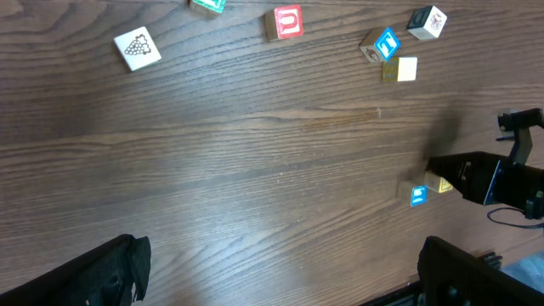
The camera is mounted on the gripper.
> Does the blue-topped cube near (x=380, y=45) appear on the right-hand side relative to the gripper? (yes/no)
Yes.
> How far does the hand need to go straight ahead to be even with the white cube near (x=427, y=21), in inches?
12.7
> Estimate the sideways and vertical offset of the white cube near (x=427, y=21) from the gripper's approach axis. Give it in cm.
right 20.0, up 7.0
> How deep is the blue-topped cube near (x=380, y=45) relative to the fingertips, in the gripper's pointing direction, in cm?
29.0
